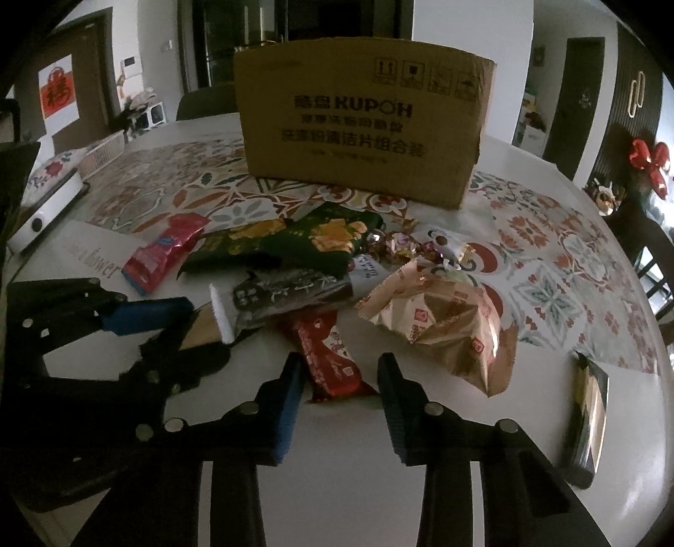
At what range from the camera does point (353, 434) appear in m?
0.106

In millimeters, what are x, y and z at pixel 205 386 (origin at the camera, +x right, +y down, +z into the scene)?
(-72, 51, 117)

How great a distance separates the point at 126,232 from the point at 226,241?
0.552 ft

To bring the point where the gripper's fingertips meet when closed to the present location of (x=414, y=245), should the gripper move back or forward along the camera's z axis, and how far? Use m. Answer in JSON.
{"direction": "forward", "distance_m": 0.038}

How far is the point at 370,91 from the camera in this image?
0.528ft

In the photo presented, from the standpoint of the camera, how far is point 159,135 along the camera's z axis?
1.868 ft

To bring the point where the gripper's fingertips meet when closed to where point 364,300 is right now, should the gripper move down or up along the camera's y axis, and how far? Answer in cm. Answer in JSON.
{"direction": "up", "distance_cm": 3.1}

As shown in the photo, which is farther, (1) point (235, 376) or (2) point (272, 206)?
(2) point (272, 206)

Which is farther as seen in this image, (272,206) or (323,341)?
(272,206)

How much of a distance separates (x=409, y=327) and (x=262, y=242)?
103 millimetres

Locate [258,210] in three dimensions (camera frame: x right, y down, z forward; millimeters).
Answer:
(-76, -72, 222)

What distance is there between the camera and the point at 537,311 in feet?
0.495

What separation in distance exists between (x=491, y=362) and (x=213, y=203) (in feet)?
0.887

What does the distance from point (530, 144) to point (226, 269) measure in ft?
12.052

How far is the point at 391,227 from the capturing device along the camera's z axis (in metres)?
0.206

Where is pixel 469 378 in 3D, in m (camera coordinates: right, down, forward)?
(0.054, 0.038, 0.096)

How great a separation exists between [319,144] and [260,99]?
7.6 centimetres

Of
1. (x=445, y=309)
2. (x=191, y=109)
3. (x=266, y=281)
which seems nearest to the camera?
(x=445, y=309)

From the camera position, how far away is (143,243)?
0.196 metres

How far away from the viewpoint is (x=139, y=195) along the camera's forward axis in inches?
10.61

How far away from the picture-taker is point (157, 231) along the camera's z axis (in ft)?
0.683

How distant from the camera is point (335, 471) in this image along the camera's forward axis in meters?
0.094

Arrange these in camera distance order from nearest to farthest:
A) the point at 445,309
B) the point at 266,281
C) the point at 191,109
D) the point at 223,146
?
the point at 445,309 < the point at 266,281 < the point at 223,146 < the point at 191,109

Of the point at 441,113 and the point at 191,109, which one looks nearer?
the point at 441,113

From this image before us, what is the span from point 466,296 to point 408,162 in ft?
0.474

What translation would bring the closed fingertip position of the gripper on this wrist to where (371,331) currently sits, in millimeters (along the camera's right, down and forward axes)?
(16, -13, 13)

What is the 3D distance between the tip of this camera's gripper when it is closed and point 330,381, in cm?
2.4
